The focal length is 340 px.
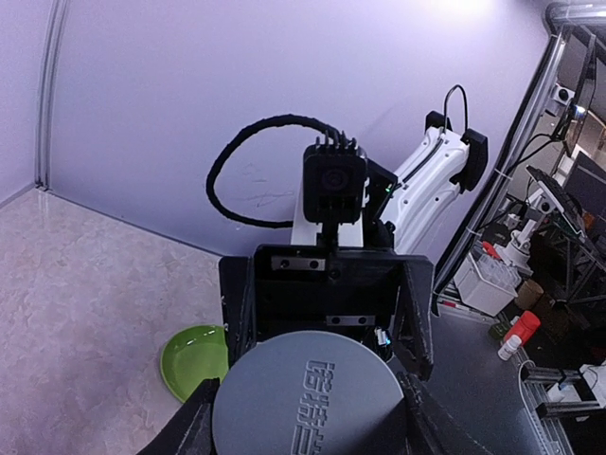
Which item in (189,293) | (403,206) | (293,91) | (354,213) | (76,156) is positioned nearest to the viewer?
(354,213)

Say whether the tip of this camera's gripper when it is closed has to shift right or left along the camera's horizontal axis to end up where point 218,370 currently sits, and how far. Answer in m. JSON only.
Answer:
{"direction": "left", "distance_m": 0.121}

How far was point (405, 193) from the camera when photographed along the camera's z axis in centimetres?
39.1

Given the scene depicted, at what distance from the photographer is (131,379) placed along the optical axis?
1.204ft

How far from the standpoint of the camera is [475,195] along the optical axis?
67.2 cm

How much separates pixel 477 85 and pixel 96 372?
0.802 meters

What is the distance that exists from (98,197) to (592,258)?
4075mm

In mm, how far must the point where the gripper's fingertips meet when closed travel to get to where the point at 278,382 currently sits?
22

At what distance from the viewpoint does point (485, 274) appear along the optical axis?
2.545 feet

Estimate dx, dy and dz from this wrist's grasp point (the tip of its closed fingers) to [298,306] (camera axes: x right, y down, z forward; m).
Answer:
(-0.005, 0.002, 0.125)

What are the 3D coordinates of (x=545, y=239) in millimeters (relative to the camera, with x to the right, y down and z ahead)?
(3022, 142, 3432)

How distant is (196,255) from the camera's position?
642 mm

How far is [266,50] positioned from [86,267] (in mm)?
504

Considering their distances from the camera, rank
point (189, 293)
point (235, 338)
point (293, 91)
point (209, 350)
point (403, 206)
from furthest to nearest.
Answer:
point (293, 91), point (189, 293), point (209, 350), point (403, 206), point (235, 338)

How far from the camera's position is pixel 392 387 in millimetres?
78

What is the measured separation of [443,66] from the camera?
1.805 feet

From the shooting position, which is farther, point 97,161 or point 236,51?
point 97,161

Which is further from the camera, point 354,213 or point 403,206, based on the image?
point 403,206

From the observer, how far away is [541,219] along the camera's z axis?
73.7cm

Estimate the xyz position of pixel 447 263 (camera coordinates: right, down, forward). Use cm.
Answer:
(33.7, 8.2, 73.8)

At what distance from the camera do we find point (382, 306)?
0.715 ft

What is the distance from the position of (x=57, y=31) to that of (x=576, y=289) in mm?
4258

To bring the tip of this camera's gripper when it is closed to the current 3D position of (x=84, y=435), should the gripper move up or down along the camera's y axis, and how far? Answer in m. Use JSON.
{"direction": "down", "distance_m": 0.187}

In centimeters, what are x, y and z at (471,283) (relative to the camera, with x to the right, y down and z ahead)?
(44.0, 14.7, 80.1)

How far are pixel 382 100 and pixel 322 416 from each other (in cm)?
60.6

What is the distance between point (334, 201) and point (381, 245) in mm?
130

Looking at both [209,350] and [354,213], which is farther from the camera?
[209,350]
